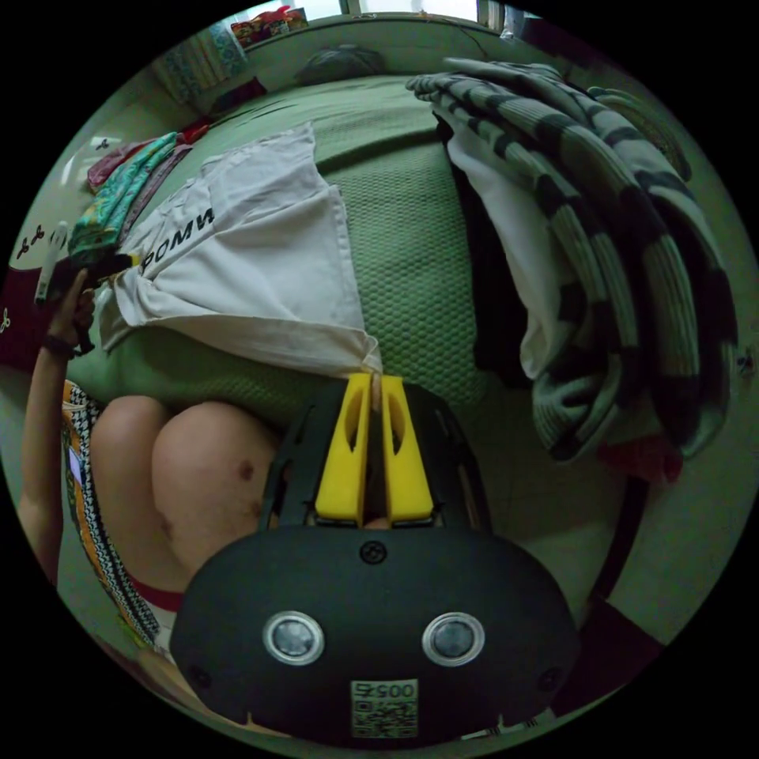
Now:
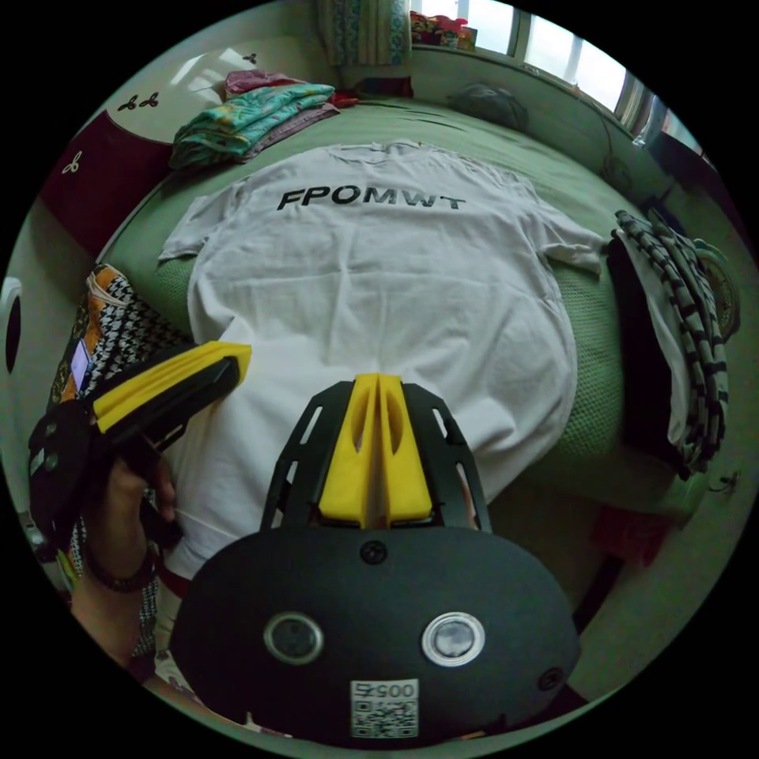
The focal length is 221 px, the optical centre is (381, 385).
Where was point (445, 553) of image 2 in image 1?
on the gripper
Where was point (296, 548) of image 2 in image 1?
on the gripper
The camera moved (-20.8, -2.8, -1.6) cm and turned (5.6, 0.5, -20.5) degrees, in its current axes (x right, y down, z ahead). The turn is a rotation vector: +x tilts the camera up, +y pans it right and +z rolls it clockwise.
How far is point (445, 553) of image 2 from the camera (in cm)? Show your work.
In image 1: it moves with the camera, so can't triangulate
Depth ≈ 4.4 cm
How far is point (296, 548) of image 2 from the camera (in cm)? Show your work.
In image 1: it moves with the camera, so can't triangulate
Depth ≈ 4.4 cm
